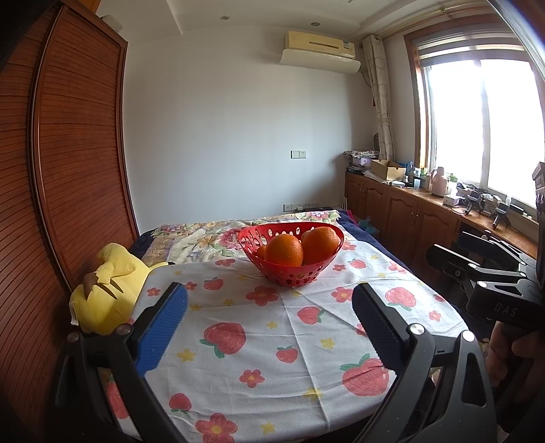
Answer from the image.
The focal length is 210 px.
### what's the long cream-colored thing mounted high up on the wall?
an air conditioner

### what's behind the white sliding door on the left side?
the big door panel on the left is reddish-brown wood, not white, and it's closed so you can't see behind it.

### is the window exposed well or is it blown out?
it's blown out, so the glass is mostly plain white.

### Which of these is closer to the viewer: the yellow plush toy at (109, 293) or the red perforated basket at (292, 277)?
the red perforated basket

